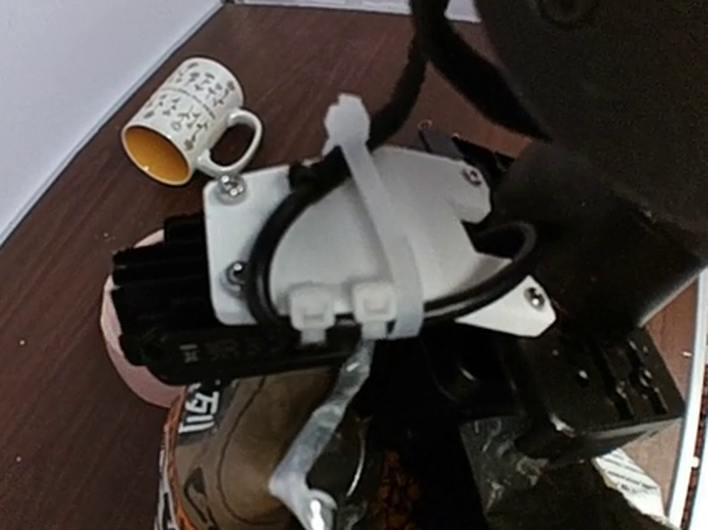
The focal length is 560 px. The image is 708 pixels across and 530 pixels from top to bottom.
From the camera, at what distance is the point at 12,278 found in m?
0.534

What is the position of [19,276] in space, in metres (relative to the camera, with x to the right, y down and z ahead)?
(-0.363, 0.016, 0.532)

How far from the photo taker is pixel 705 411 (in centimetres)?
35.9

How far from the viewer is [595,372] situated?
12.8cm

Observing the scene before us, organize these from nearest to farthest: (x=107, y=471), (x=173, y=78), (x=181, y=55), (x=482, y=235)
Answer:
(x=482, y=235) < (x=107, y=471) < (x=173, y=78) < (x=181, y=55)

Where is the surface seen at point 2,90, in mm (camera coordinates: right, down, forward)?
(-411, -202, 543)

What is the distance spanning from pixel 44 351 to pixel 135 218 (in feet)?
0.559

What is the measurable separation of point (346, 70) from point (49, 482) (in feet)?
1.817

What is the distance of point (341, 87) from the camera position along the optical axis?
0.637 meters

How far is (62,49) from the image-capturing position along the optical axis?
0.604 meters

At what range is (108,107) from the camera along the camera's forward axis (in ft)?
2.292

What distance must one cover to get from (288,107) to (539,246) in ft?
1.801

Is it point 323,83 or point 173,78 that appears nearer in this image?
point 173,78

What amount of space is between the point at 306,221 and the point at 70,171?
0.627 meters

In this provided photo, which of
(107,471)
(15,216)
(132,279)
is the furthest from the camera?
(15,216)

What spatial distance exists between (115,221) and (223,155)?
0.457ft

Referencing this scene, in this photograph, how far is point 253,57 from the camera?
708 mm

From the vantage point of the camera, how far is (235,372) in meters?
0.113

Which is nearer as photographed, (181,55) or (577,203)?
(577,203)

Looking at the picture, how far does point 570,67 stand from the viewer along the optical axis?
48 mm

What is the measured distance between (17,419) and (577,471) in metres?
0.472

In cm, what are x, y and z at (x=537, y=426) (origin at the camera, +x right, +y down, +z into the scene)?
(4.0, 3.5, 11.3)

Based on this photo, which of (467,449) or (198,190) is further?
(198,190)
